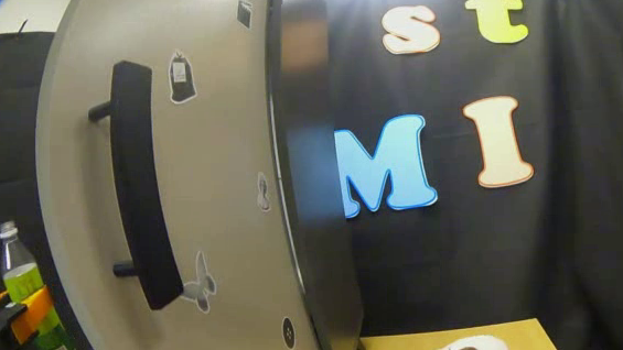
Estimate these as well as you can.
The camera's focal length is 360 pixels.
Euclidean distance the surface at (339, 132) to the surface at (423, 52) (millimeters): 388
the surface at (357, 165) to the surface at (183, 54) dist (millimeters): 734
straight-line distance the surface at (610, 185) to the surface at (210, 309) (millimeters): 918
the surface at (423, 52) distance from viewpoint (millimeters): 995
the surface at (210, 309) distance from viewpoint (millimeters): 244
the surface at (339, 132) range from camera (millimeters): 993
